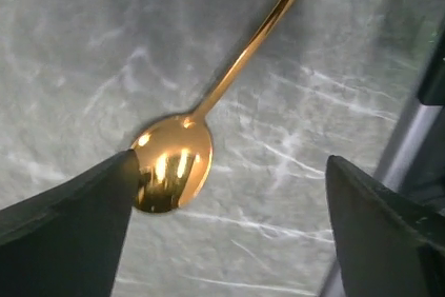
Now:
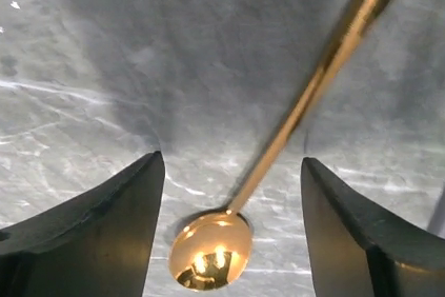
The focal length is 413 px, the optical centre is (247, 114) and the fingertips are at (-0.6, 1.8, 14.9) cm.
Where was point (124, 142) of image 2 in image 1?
out of view
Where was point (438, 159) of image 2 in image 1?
[402, 75]
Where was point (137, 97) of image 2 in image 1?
out of view
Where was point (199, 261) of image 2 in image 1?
[160, 164]
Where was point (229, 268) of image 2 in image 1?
[187, 180]
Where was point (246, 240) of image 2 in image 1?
[206, 157]
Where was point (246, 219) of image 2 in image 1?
[210, 132]
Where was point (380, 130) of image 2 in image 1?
[362, 25]
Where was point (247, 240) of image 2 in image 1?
[207, 156]
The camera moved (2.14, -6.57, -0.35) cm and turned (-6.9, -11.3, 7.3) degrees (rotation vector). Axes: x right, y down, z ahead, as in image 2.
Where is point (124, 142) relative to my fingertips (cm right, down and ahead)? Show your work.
Match in image 1: out of view, so can't triangulate
Depth by eye ~ 15.1 cm
Right of the camera = (x - centre x) * depth / focal length = (124 - 247) * 15.1 / 413 = -4.5 cm
Down from the camera = (y - centre y) * depth / focal length = (142 - 114) * 15.1 / 413 = 1.0 cm
From the fingertips = (right, down, depth) - fingertips = (-4.5, 1.0, 15.1) - (-0.6, 1.8, 14.9) = (-3.9, -0.8, 0.2) cm
If I closed now, would that point be between the fingertips? maybe
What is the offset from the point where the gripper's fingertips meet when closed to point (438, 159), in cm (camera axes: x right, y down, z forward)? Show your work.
Match in image 1: (402, 75)
Lens distortion: small
Corrected for the turn = (402, 75) rotated by (6.9, 11.3, -7.3) degrees = (498, -10)
Disparity in y = -10 - 159 = -169 px
Pixels from centre = -10 - 114 = -124 px
Depth = (focal length * move down - pixels from centre * move ahead) / disparity = (413 * (-6.57) - (-124) * (-0.35)) / (-169) = (-2713.41 - 43.4) / (-169) = -2756.81 / (-169) = 16.3 cm
Right of the camera = (x - centre x) * depth / focal length = (438 - 247) * 16.3 / 413 = 7.5 cm
Down from the camera = (y - centre y) * depth / focal length = (159 - 114) * 16.3 / 413 = 1.8 cm
From the fingertips = (right, down, depth) - fingertips = (7.5, 1.8, 16.3) - (-0.6, 1.8, 14.9) = (8.1, 0.0, 1.4) cm
If I closed now, would that point be between the fingertips? no
